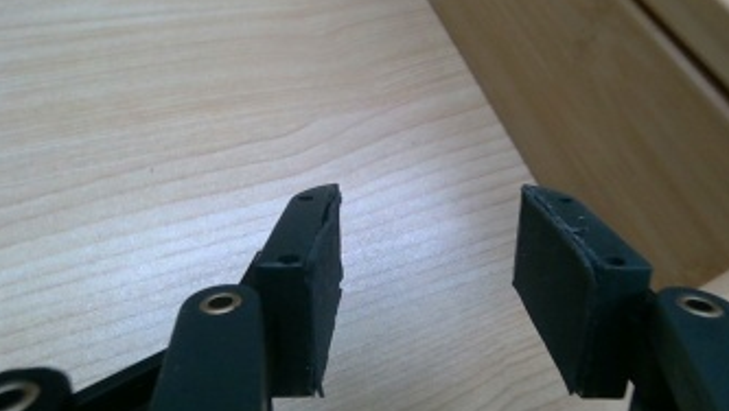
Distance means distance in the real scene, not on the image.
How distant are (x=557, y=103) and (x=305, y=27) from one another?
0.118m

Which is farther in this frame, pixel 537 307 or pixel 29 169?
pixel 29 169

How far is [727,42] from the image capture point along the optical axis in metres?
0.091

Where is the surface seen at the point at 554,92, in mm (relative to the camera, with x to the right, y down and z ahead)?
(61, -36, 148)

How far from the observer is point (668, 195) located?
114mm

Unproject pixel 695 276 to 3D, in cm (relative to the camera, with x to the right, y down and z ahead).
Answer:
(8.1, 1.7, 11.3)

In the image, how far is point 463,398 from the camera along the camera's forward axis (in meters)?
0.135

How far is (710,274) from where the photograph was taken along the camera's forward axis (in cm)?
10.9

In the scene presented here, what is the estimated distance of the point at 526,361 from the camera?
0.140 m

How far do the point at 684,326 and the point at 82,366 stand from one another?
14.7cm

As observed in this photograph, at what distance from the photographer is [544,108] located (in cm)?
15.6

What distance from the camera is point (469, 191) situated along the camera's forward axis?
0.170 metres

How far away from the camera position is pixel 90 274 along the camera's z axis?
0.151m

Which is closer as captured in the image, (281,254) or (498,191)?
(281,254)

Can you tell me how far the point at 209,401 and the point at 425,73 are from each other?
171mm

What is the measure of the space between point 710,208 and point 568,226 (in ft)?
0.158

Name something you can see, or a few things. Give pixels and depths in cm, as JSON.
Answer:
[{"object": "box wall", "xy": [622, 119], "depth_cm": 12.3}]

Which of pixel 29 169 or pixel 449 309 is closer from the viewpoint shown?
pixel 449 309
